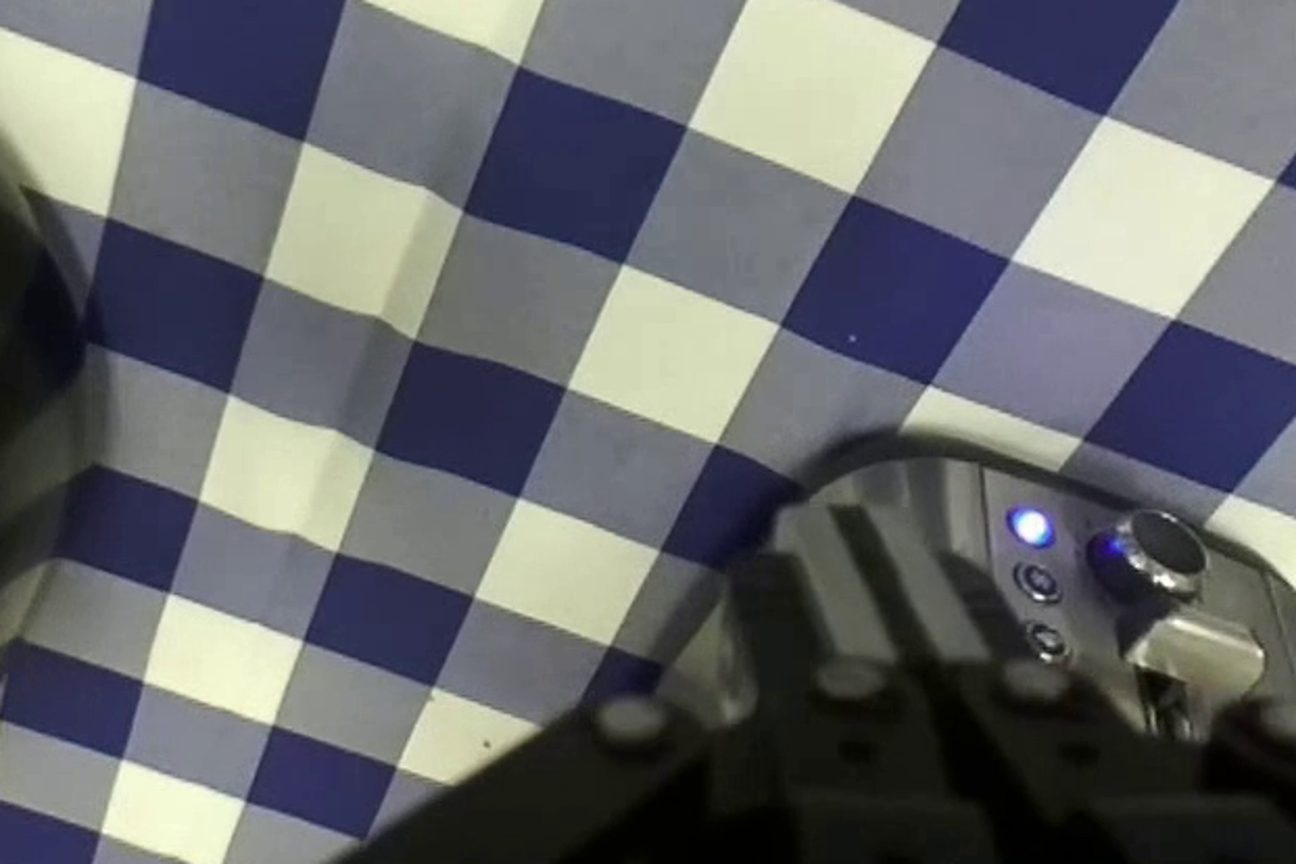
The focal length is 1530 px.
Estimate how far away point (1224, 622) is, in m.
0.378
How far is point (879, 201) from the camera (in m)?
0.389
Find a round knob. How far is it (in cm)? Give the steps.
Location: (1148, 558)
Edges: (1090, 552), (1207, 556)
Span in the image = √((1207 − 1090)² + (556 − 552)²) = 117 px
Real span ≈ 2.9 cm
Depth = focal length × real span / span in the image = 1530 × 2.9 / 117 = 37.9 cm
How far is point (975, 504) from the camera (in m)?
0.391
